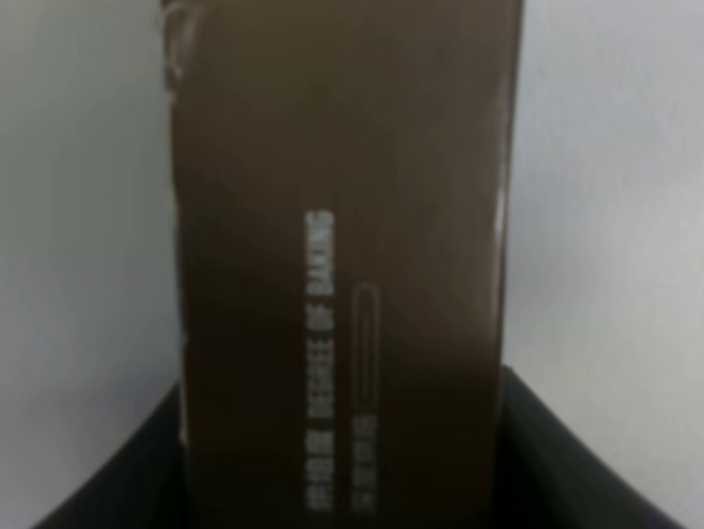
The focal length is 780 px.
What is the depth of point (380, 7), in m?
0.077
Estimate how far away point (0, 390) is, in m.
0.168
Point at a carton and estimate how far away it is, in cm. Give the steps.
Pixel: (341, 175)
Opposite edges: (177, 226), (505, 226)
Size in pixels = 505 - 177 = 328 px
True size ~ 3.4 cm
Distance = focal length * true size / size in pixels = 780 * 3.4 / 328 = 8.1 cm
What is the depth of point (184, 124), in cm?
8.0
